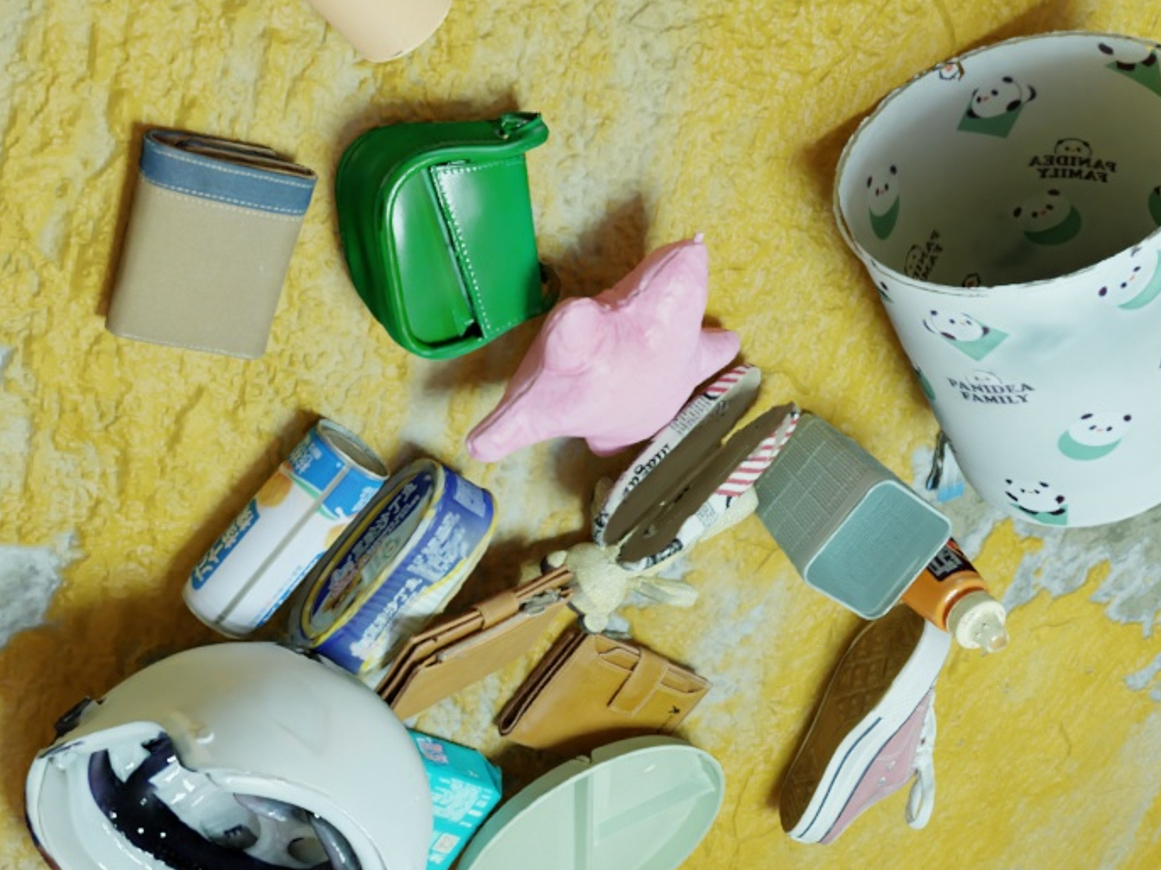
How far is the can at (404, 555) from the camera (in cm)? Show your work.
Edges: (465, 478), (327, 660)
True size ~ 14.2 cm
Size in pixels = sqrt((465 - 327)**2 + (660 - 478)**2) = 228 px
Focal length ~ 1550 px
Depth = focal length * true size / size in pixels = 1550 * 14.2 / 228 = 96.5 cm
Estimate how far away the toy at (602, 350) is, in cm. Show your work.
Edges: (466, 442), (705, 313)
True size ~ 16.5 cm
Size in pixels = sqrt((705 - 466)**2 + (442 - 313)**2) = 272 px
Depth = focal length * true size / size in pixels = 1550 * 16.5 / 272 = 94.0 cm
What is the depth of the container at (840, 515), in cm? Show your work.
Edges: (769, 466), (912, 584)
True size ~ 12.8 cm
Size in pixels = sqrt((912 - 769)**2 + (584 - 466)**2) = 185 px
Depth = focal length * true size / size in pixels = 1550 * 12.8 / 185 = 107.2 cm
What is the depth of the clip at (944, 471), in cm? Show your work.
Edges: (948, 440), (932, 499)
True size ~ 4.7 cm
Size in pixels = sqrt((948 - 932)**2 + (499 - 440)**2) = 61 px
Depth = focal length * true size / size in pixels = 1550 * 4.7 / 61 = 119.4 cm
